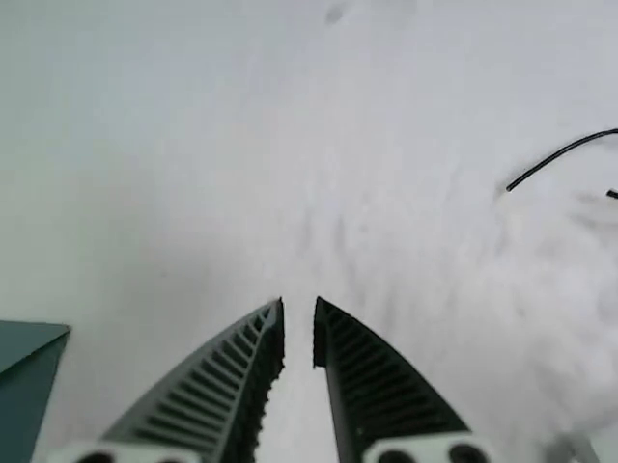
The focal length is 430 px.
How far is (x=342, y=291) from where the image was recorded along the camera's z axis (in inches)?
9.84

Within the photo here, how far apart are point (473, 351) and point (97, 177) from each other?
26.7 centimetres

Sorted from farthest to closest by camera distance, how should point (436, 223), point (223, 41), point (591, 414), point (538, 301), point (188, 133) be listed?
point (223, 41) → point (188, 133) → point (436, 223) → point (538, 301) → point (591, 414)

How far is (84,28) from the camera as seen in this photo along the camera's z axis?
1.224 feet

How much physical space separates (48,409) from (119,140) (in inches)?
7.16

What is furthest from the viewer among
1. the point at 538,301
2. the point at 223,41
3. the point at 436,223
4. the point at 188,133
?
the point at 223,41

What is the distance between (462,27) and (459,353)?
0.762 feet

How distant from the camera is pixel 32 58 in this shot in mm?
367

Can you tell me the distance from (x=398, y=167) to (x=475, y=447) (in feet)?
0.719

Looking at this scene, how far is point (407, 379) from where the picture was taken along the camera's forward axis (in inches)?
3.79

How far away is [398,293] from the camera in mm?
246

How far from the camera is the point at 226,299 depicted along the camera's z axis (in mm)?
257

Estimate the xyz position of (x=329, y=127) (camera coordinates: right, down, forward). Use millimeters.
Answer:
(14, -72, 297)

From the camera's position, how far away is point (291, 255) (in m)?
0.263

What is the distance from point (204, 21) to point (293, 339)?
0.269 metres

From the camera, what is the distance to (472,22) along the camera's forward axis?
0.318m

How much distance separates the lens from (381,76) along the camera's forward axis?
0.309 metres

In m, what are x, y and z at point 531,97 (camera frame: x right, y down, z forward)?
(0.144, -0.088, 0.285)

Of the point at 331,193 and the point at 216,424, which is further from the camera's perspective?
the point at 331,193

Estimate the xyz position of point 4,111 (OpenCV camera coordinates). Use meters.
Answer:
(-0.242, -0.097, 0.346)

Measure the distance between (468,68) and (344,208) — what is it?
135 millimetres

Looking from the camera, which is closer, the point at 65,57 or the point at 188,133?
the point at 188,133
